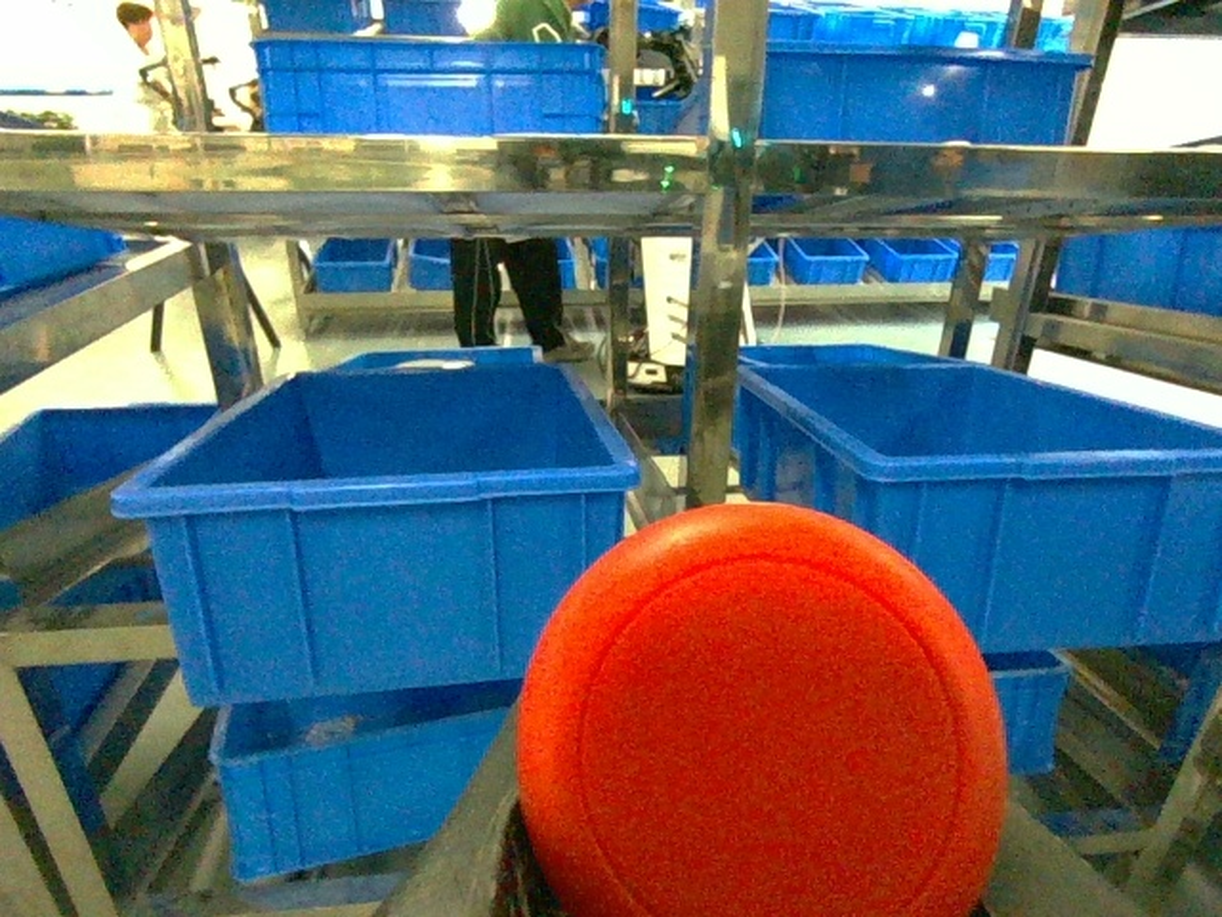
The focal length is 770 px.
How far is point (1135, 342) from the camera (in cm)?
115.4
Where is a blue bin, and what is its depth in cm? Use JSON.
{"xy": [1054, 507], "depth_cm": 59.7}
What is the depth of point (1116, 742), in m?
1.152
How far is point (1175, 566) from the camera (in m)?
0.631
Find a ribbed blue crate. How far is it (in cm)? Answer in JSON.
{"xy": [363, 533], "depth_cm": 53.0}
